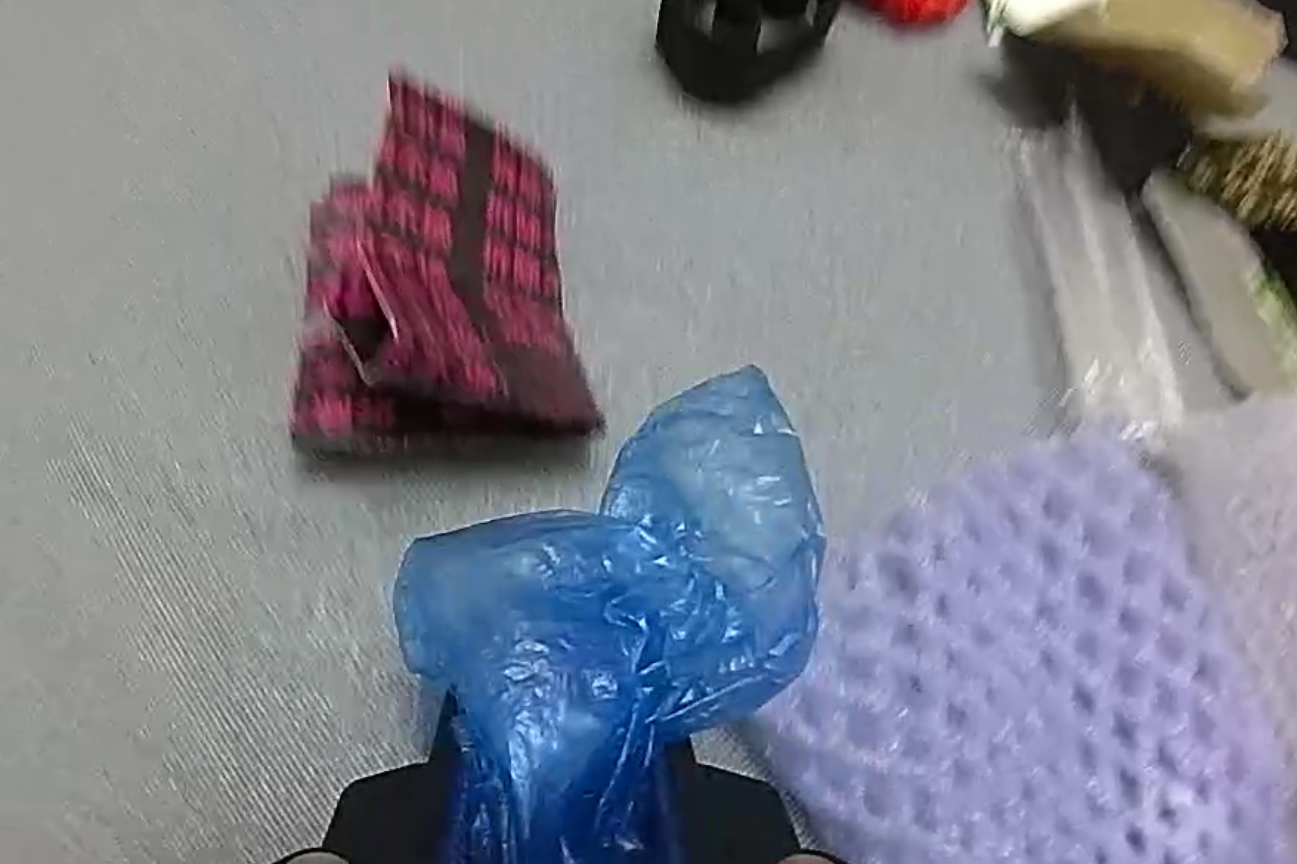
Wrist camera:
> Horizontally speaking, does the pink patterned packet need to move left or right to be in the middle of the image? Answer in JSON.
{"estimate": "right"}
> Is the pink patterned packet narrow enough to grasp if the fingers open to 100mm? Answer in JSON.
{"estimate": true}
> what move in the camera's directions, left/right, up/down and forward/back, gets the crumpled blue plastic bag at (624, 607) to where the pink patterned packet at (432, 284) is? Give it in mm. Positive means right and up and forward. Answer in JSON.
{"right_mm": -31, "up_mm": 50, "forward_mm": 49}
